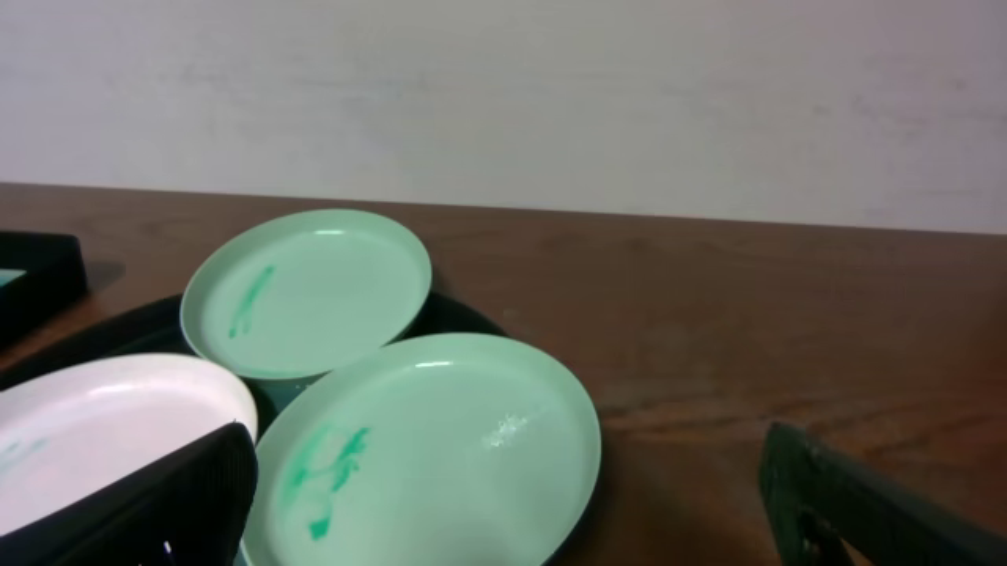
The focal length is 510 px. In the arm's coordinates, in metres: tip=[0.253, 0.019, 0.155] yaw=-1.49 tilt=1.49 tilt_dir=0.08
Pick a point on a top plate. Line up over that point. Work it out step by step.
Top plate: at (309, 291)
Where the gripper would land: below the image
Gap right in the image: about -0.156 m
Gap up in the image: about 0.284 m
Image right, in the arm's axes = (cos(yaw), sin(yaw)) = (cos(-1.49), sin(-1.49)) = (0.081, -0.997)
Image up, in the arm's axes = (-sin(yaw), cos(yaw)) = (0.997, 0.081)
Move = gap right * image right + gap up * image up = -0.156 * (0.081, -0.997) + 0.284 * (0.997, 0.081) = (0.271, 0.179) m
Goal = tip + move = (0.253, 0.019) + (0.271, 0.179) = (0.524, 0.198) m
Length of the move = sqrt(0.271^2 + 0.179^2) = 0.325 m
Lined up before the move (within 0.02 m)? 0.325 >= 0.02, so no
